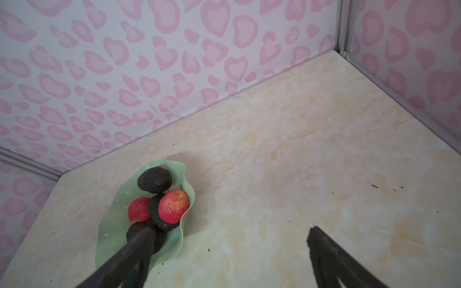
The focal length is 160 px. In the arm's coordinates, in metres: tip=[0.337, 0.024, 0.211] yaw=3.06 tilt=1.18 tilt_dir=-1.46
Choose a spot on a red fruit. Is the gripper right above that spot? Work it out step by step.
Red fruit: at (173, 205)
Spot straight below the gripper: (283, 263)
Gap right in the picture ≈ -0.165 m
Gap up in the picture ≈ 0.082 m
Picture right, in the arm's axes = (cos(yaw), sin(yaw)) = (cos(3.06), sin(3.06)) = (-0.997, 0.082)
Picture up, in the arm's axes = (-sin(yaw), cos(yaw)) = (-0.082, -0.997)
Move = gap right × picture right + gap up × picture up = -0.165 × (-0.997, 0.082) + 0.082 × (-0.082, -0.997) = (0.158, -0.095) m
Goal = tip + move = (0.337, 0.024) + (0.158, -0.095) = (0.495, -0.071) m
Length of the move = √(0.158² + (-0.095)²) = 0.184 m
Lined up (within 0.02 m)? 0.184 ≥ 0.02, so no
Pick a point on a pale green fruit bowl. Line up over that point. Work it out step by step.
Pale green fruit bowl: at (116, 223)
Spot straight below the gripper: (283, 263)
Gap right in the picture ≈ -0.334 m
Gap up in the picture ≈ 0.075 m
Picture right, in the arm's axes = (cos(yaw), sin(yaw)) = (cos(3.06), sin(3.06)) = (-0.997, 0.082)
Picture up, in the arm's axes = (-sin(yaw), cos(yaw)) = (-0.082, -0.997)
Move = gap right × picture right + gap up × picture up = -0.334 × (-0.997, 0.082) + 0.075 × (-0.082, -0.997) = (0.327, -0.102) m
Goal = tip + move = (0.337, 0.024) + (0.327, -0.102) = (0.664, -0.078) m
Length of the move = √(0.327² + (-0.102)²) = 0.343 m
Lined up before the move (within 0.02 m)? 0.343 ≥ 0.02, so no
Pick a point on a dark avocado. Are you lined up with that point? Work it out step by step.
Dark avocado: at (154, 180)
Spot straight below the gripper: (283, 263)
Gap right in the picture ≈ -0.214 m
Gap up in the picture ≈ 0.131 m
Picture right, in the arm's axes = (cos(yaw), sin(yaw)) = (cos(3.06), sin(3.06)) = (-0.997, 0.082)
Picture up, in the arm's axes = (-sin(yaw), cos(yaw)) = (-0.082, -0.997)
Move = gap right × picture right + gap up × picture up = -0.214 × (-0.997, 0.082) + 0.131 × (-0.082, -0.997) = (0.203, -0.148) m
Goal = tip + move = (0.337, 0.024) + (0.203, -0.148) = (0.540, -0.124) m
Length of the move = √(0.203² + (-0.148)²) = 0.251 m
Lined up (within 0.02 m)? 0.251 ≥ 0.02, so no
